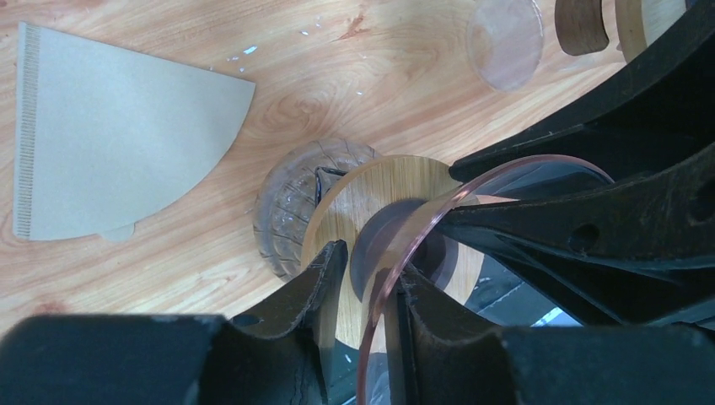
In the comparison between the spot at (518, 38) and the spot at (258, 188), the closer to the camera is the spot at (258, 188).
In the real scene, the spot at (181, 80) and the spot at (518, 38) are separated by 27 cm, point to point.
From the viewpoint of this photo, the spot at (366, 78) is 26 cm away.
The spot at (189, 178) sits 23 cm from the camera.
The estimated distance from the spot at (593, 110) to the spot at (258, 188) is 20 cm.
